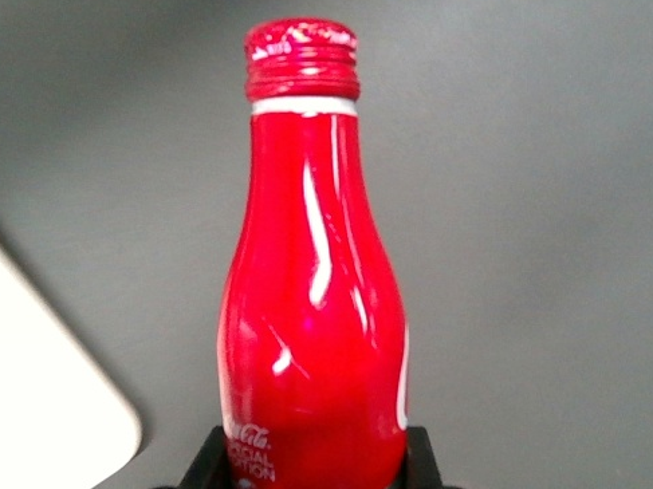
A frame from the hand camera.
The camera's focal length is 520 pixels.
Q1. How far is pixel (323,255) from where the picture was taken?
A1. Approximately 4.2 inches.

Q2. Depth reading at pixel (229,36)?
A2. 15.5 inches or so.

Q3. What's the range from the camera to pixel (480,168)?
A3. Depth: 16.2 inches.

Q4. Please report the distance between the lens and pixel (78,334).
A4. Pixel (78,334) sits about 16.1 inches away.

